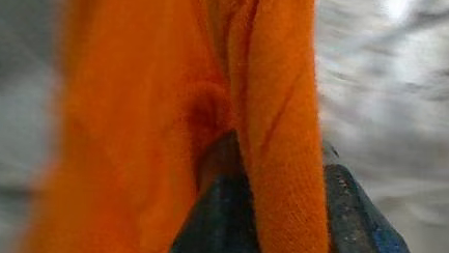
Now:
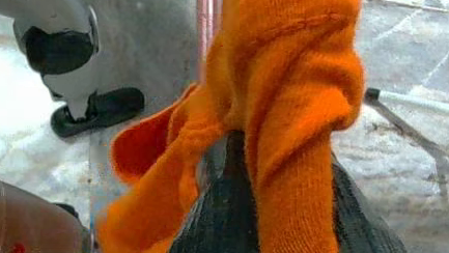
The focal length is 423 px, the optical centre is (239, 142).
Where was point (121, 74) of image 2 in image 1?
out of view
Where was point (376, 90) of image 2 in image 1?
hidden
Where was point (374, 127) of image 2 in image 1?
hidden
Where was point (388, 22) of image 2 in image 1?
out of view
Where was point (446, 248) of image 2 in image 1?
hidden
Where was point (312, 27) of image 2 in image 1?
moved
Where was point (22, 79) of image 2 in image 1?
out of view
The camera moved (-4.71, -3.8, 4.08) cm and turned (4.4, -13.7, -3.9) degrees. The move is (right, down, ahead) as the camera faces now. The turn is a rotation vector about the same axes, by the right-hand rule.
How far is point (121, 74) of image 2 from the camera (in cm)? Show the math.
Same point in image 1: out of view, so can't triangulate
Estimated depth ~ 92.0 cm
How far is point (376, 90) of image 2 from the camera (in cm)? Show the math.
Same point in image 1: hidden, so can't triangulate
Estimated depth ~ 99.8 cm
